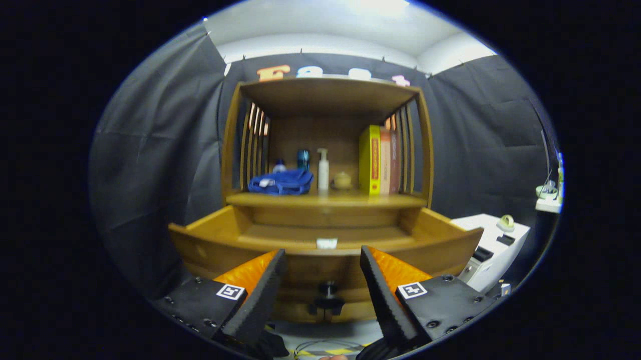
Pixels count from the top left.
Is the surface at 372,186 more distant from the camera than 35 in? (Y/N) N.
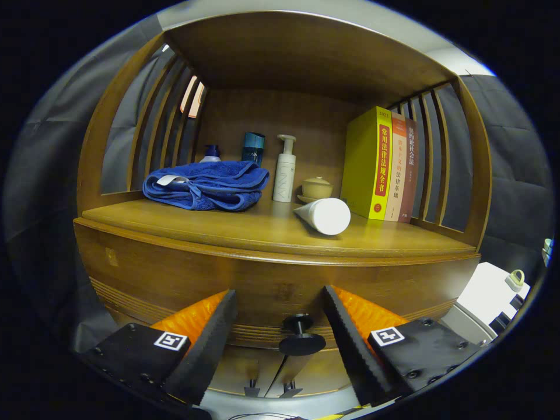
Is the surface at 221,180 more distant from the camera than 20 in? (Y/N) N.
